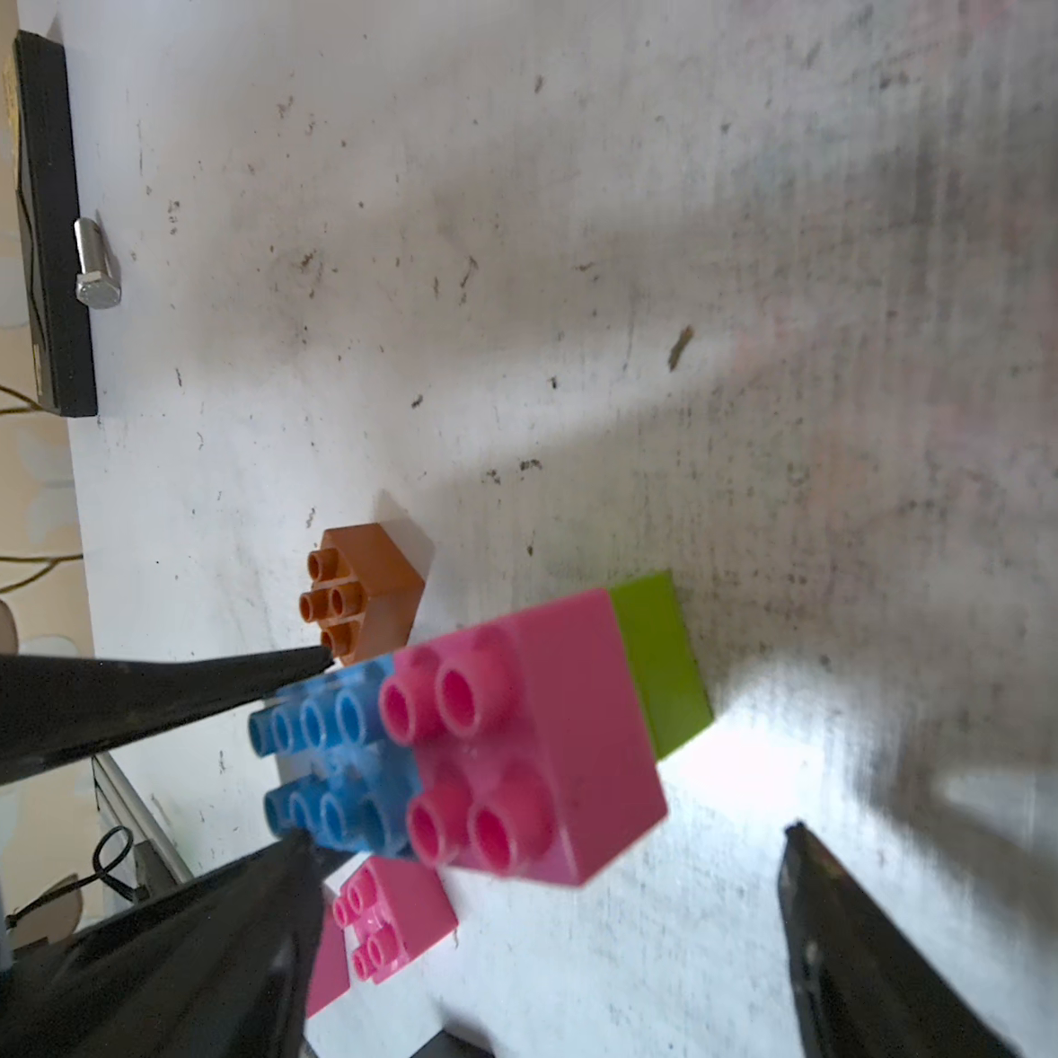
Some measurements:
how wide is the pink brick at (513, 705), more than 1.5cm? Return JSON.
Answer: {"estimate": true}
Depth of the orange brick at (364, 596) from the viewer (cm)? Return JSON.
Answer: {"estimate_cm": 17.7}
